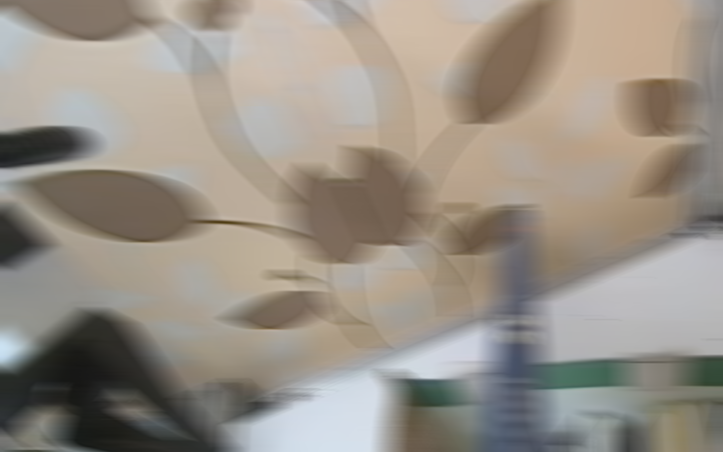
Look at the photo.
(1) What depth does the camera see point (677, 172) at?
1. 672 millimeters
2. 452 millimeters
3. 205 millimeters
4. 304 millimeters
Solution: 1.
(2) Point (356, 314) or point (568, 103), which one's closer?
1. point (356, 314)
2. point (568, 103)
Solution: 2.
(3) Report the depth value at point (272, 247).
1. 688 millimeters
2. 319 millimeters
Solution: 1.
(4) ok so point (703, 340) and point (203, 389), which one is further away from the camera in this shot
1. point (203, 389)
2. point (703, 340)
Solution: 1.
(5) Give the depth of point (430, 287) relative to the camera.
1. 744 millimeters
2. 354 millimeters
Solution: 1.
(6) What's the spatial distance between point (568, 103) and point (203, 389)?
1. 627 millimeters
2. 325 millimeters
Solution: 1.
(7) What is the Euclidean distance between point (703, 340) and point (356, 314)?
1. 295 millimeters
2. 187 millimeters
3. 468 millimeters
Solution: 3.
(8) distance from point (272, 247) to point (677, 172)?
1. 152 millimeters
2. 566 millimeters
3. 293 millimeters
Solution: 2.
